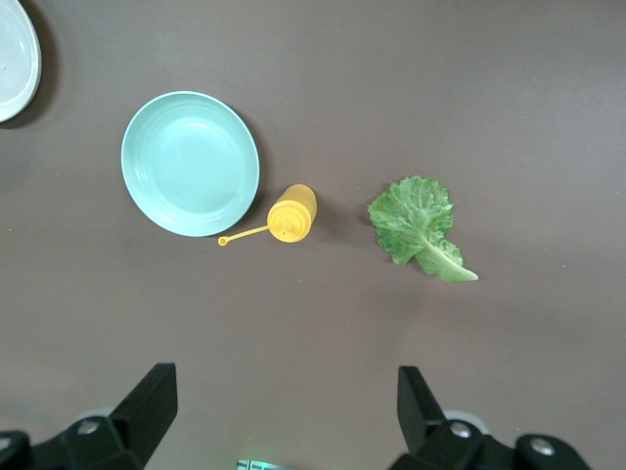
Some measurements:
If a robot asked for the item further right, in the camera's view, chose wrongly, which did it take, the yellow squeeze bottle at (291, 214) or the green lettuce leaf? The yellow squeeze bottle
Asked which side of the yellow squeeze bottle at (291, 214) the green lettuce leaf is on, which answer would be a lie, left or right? Left
